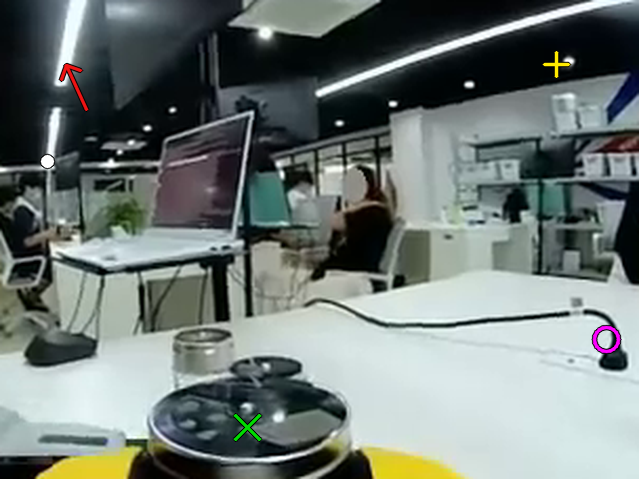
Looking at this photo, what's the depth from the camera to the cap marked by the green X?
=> 0.10 m
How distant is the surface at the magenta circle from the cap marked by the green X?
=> 0.59 m
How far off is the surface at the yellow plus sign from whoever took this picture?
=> 4.62 m
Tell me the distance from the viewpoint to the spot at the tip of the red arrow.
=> 3.74 m
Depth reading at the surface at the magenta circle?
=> 0.51 m
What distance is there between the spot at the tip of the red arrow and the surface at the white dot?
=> 1.80 m
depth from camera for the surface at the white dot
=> 5.01 m
